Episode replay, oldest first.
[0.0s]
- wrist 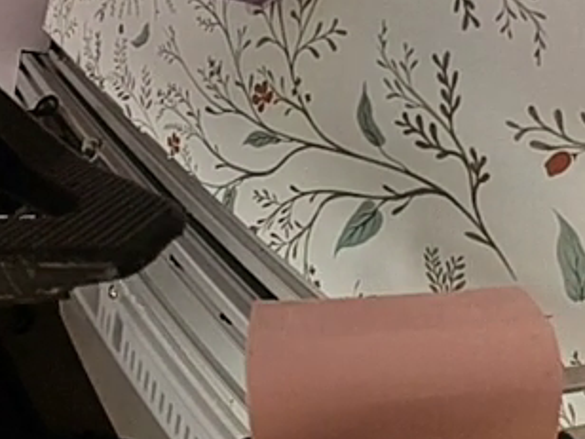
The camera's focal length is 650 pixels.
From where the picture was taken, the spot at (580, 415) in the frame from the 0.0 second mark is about 20.1 cm away.
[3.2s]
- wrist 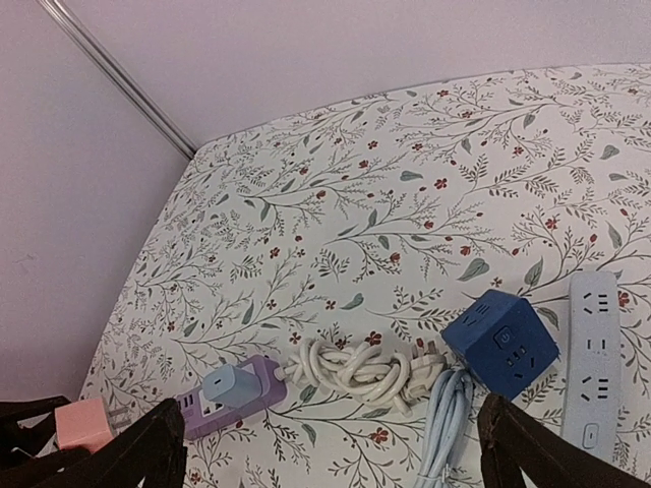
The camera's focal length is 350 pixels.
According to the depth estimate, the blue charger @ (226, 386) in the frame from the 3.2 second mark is 29.3 cm from the camera.
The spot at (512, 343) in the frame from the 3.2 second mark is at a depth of 20.6 cm.
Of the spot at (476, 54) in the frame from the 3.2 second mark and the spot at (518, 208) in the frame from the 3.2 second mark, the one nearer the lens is the spot at (518, 208) in the frame from the 3.2 second mark.
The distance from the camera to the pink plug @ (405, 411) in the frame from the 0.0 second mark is 8.3 cm.
